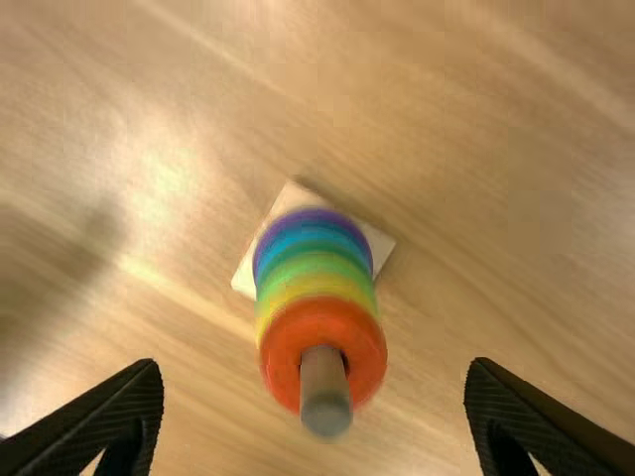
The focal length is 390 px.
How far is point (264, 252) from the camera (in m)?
0.218
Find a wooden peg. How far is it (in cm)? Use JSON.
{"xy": [324, 382], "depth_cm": 11.0}
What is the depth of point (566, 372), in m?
0.301
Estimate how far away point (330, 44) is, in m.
0.255
